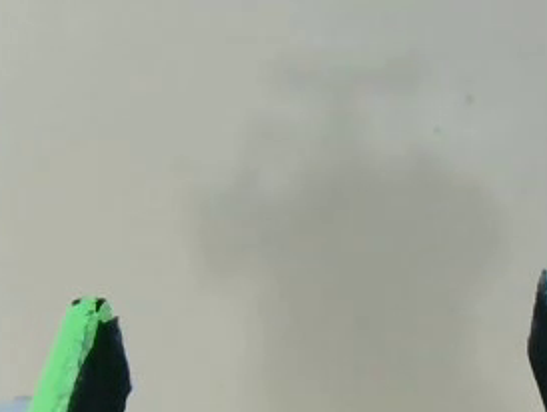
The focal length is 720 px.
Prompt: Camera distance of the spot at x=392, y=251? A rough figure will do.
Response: Roughly 43 cm from the viewpoint.

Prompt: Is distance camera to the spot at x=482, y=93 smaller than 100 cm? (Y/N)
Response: Y

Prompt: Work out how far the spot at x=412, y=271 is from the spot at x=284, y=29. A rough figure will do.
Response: About 17 cm, straight-line.

